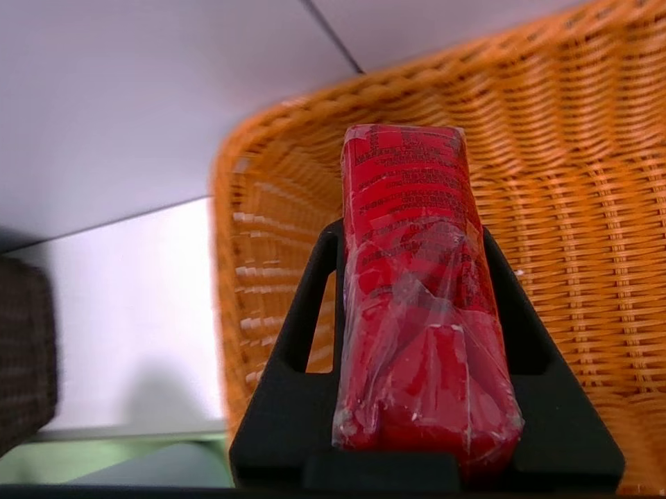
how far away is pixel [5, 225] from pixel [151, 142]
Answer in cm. approx 19.0 cm
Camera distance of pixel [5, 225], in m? About 0.363 m.
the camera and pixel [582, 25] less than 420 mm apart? Yep.
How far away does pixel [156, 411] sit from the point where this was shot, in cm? 34.2 cm.
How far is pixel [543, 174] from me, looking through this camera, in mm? I'd say 242 mm.
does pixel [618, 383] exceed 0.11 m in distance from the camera Yep.
